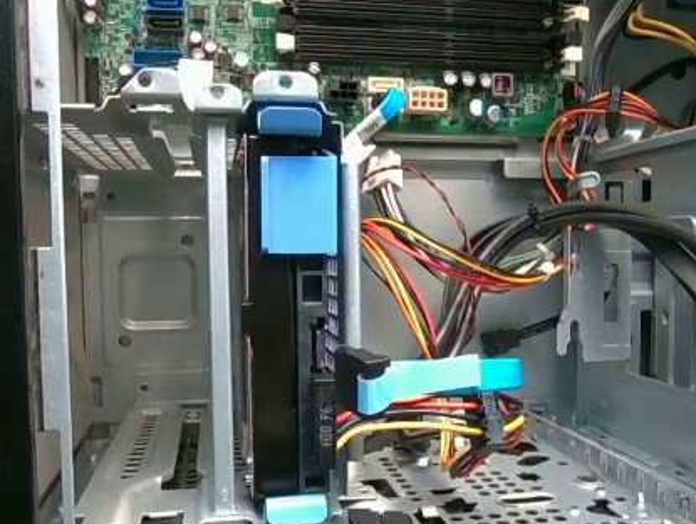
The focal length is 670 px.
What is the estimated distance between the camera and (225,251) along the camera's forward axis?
17.8 cm

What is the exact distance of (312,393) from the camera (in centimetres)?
18.4

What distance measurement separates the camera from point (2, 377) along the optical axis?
5.87 inches

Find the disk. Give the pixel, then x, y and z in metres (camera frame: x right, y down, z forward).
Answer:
[290, 378], at (-0.016, 0.032, 0.183)

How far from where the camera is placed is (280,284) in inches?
7.16

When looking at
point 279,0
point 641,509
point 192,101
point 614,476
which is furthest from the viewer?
point 279,0

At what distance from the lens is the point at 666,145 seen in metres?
0.28

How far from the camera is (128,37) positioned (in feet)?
0.99

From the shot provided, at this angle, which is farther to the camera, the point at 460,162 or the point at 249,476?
the point at 460,162

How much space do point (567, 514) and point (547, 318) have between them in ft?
0.48

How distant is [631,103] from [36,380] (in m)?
0.28

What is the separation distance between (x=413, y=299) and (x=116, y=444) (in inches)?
5.16

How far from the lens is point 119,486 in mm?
204

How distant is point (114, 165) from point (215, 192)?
127mm

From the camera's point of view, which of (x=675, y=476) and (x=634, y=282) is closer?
(x=675, y=476)

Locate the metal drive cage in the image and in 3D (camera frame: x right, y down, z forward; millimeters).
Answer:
(143, 378), at (-100, 57, 319)

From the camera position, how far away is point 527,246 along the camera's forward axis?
1.103ft

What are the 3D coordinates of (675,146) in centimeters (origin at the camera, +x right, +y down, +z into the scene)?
(13.4, -4.7, 27.5)

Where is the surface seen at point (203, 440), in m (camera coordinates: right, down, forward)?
(-0.057, 0.071, 0.258)

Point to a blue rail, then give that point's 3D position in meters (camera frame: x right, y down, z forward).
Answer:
[297, 207], at (-0.014, -0.014, 0.178)

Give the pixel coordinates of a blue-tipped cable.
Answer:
(428, 382)
